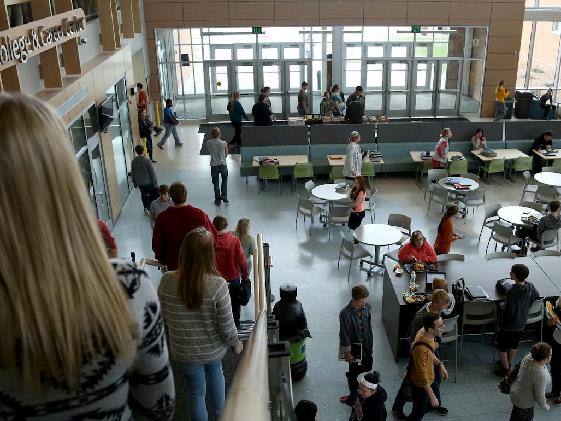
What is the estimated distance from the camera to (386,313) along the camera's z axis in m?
7.79

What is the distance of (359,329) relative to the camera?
20.6ft

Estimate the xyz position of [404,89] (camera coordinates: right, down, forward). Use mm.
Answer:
(4597, -4481, 19740)

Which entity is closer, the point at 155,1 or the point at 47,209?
the point at 47,209

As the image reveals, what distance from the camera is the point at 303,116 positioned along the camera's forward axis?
1784 cm

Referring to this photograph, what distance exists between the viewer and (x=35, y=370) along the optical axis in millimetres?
945

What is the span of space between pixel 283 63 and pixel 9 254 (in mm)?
19051

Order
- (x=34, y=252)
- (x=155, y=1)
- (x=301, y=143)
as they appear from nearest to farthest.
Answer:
(x=34, y=252) < (x=301, y=143) < (x=155, y=1)

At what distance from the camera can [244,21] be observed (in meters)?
18.3

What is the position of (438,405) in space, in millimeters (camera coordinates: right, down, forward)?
(1700, 2103, 5664)

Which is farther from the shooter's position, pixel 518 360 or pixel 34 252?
pixel 518 360

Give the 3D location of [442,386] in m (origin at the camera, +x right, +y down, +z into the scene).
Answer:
(2.12, 2.31, 6.89)

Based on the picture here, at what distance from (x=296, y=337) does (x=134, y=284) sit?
221 inches

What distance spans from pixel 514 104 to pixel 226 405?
21203 mm

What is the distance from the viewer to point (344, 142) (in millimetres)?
14532

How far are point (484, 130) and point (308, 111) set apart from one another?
667 cm

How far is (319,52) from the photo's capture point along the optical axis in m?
19.3

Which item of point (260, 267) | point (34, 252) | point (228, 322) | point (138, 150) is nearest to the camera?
point (34, 252)

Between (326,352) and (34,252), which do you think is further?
(326,352)

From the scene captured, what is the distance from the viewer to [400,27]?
1889cm

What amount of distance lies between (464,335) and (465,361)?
48 centimetres

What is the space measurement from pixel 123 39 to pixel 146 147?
3291 millimetres

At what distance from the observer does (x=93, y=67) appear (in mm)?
10598
